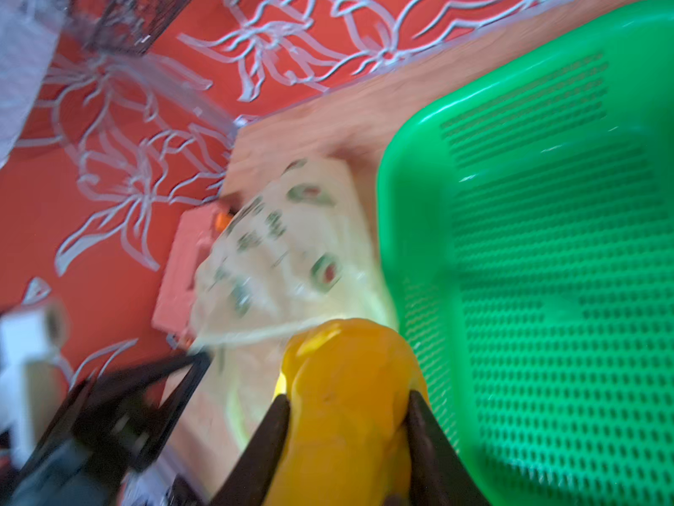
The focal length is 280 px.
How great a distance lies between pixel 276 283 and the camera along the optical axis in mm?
268

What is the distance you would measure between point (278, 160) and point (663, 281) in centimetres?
60.2

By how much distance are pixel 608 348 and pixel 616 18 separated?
0.787ft

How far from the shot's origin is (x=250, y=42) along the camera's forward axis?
53.3cm

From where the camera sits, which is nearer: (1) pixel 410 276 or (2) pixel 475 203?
(1) pixel 410 276

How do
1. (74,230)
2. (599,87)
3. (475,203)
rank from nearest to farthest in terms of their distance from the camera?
1. (599,87)
2. (475,203)
3. (74,230)

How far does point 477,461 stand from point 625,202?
259 mm

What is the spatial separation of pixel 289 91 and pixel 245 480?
0.686 m

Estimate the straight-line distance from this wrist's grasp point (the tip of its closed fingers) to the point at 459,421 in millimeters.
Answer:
239

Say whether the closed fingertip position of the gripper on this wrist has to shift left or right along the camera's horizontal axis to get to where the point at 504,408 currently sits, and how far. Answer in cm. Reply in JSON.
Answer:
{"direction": "right", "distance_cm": 15.2}

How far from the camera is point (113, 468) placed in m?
0.208

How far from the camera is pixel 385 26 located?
435 mm

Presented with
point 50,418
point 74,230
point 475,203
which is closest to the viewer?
point 50,418

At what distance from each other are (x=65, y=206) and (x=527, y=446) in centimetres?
82.6

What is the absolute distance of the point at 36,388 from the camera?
20.7cm

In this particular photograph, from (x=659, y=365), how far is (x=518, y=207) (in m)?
0.161

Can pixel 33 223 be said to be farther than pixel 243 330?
Yes

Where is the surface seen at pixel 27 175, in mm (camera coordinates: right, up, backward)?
(-575, 134, -547)

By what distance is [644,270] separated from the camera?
0.728 feet

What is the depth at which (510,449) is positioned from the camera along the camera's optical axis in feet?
0.826

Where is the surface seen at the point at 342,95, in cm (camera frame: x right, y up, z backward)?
(1.1, 28.1, -53.6)

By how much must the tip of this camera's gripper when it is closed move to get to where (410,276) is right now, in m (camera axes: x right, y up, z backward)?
(0.068, 0.027, -0.182)

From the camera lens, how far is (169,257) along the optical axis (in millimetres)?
717

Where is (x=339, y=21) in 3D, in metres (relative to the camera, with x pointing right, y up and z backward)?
(0.004, 0.347, -0.447)

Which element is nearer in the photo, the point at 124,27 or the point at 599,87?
the point at 599,87

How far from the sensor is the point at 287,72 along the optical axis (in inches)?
22.80

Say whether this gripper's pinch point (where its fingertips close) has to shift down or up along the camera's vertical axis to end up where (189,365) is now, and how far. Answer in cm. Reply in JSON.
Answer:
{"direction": "down", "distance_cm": 4.6}
